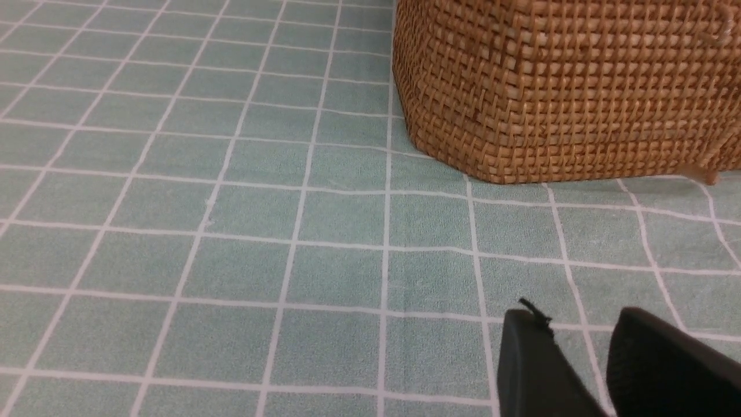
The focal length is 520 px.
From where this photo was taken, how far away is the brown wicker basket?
272 mm
